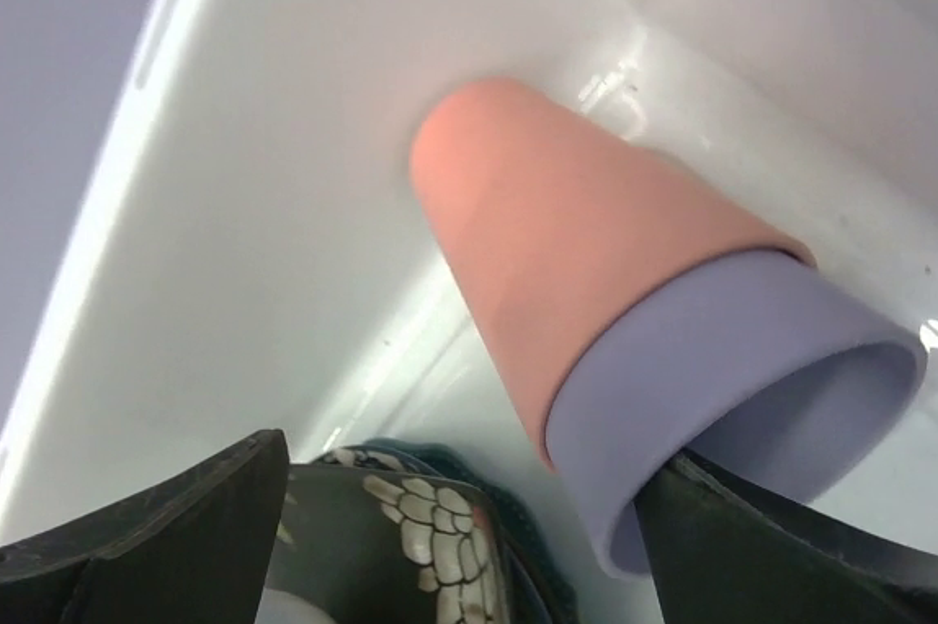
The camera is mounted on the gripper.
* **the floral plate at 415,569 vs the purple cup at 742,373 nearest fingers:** purple cup
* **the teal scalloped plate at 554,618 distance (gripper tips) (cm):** 8.9
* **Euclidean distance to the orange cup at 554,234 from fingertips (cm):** 5.6
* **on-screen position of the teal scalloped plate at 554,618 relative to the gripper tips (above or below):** below
